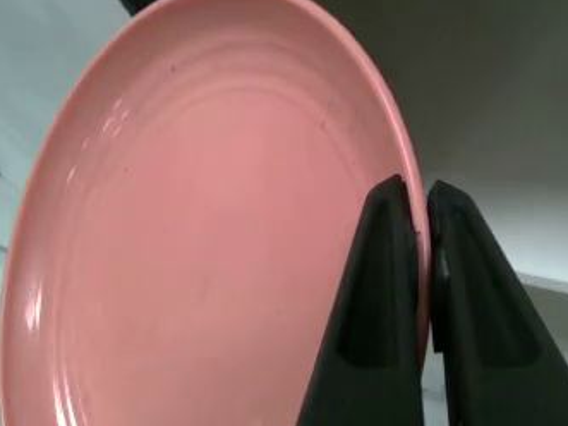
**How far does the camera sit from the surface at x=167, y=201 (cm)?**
About 18.5 centimeters.

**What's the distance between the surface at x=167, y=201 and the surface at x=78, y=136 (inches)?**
About 1.7 inches.

